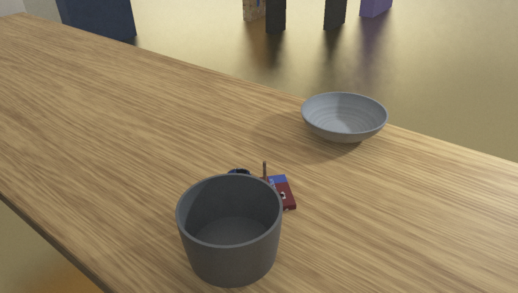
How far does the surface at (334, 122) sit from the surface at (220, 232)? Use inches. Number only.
13.1
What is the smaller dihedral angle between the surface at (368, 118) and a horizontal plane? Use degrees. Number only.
42
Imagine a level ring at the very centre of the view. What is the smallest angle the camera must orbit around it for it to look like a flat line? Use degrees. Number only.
34
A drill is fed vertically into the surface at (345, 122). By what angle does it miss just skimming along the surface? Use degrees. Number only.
89
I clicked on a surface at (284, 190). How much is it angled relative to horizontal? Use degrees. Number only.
0
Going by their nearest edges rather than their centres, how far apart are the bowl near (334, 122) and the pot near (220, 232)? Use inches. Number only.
7.5
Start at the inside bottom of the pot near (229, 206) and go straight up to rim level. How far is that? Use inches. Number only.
2.6
